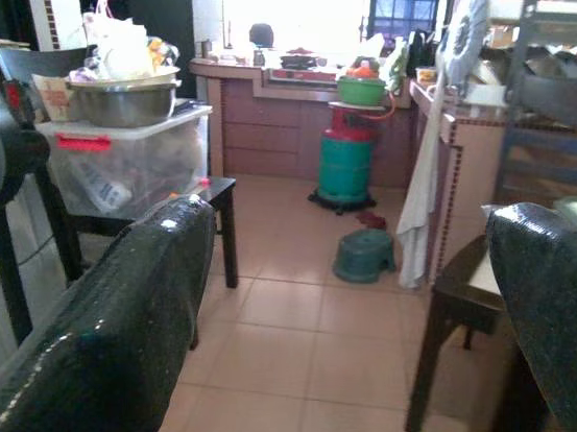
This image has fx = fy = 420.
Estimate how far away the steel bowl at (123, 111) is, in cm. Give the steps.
Physical size ≈ 10.1 cm
Edge pixels: (123, 85), (124, 126)
Size in pixels = √((124 − 123)² + (126 − 85)²) = 41 px
Distance from the camera = focal length × physical size ÷ size in pixels = 420 × 10.1 ÷ 41 = 103.5 cm
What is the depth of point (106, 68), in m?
1.012
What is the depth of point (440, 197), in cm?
134.8
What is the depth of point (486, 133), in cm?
115.2
